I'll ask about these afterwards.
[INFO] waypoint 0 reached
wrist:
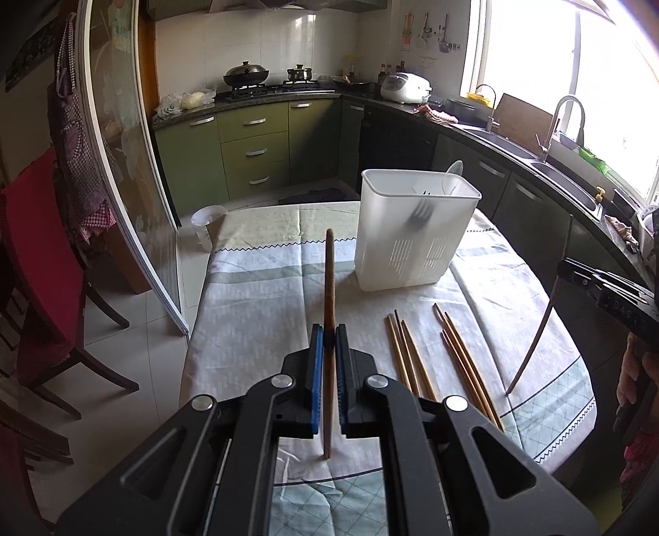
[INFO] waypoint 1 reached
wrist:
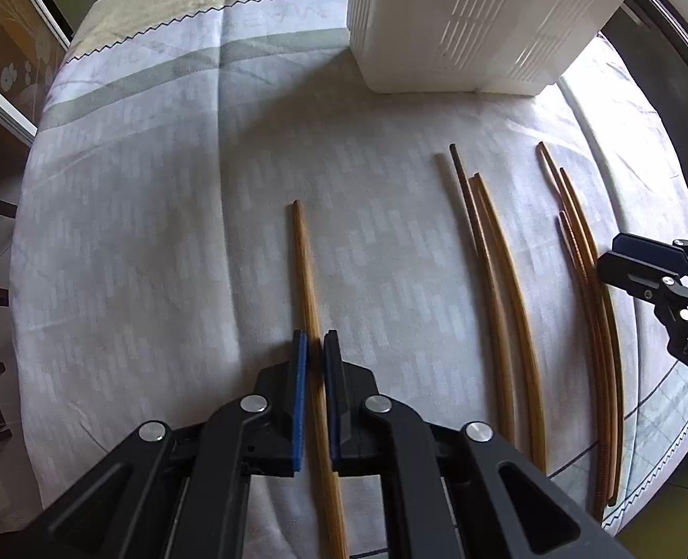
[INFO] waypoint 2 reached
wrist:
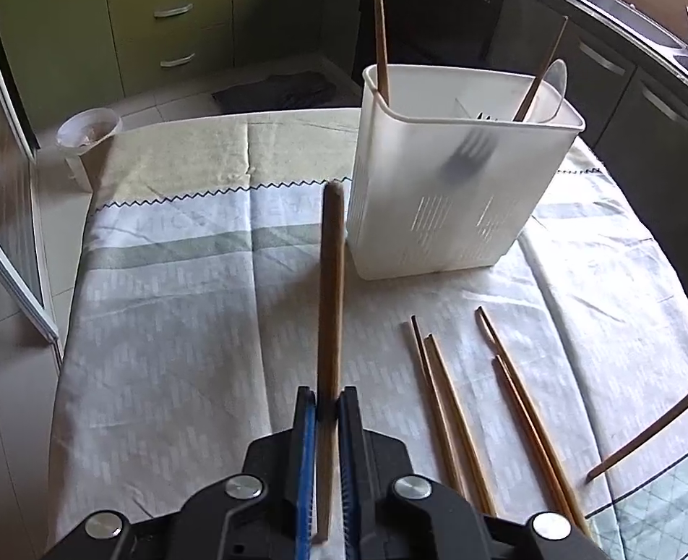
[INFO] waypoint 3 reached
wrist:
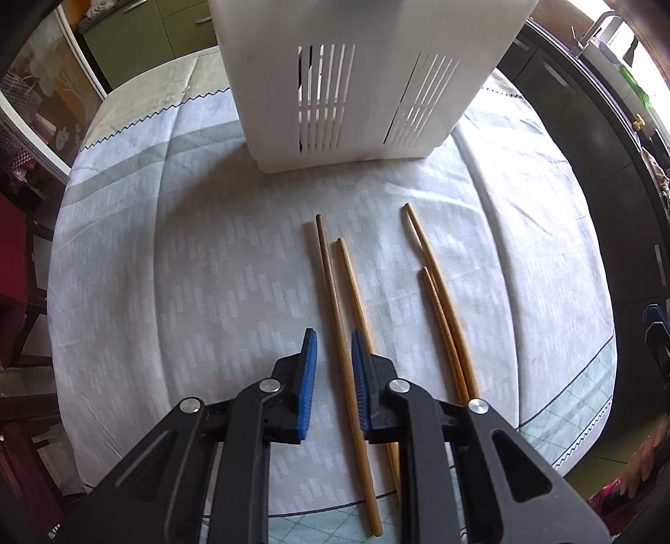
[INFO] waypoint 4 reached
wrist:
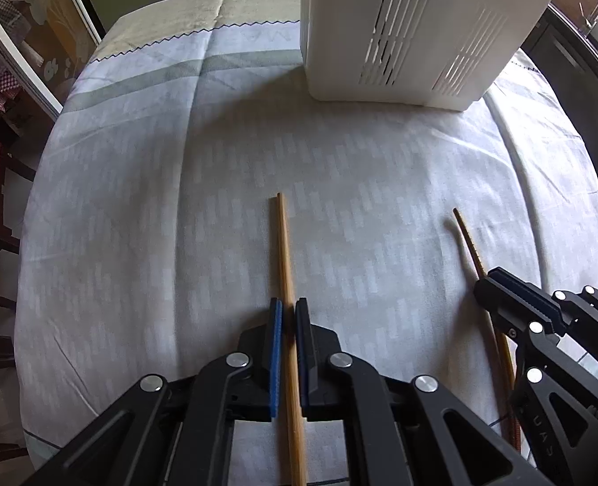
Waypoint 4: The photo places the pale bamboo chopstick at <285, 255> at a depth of 13.3 cm.
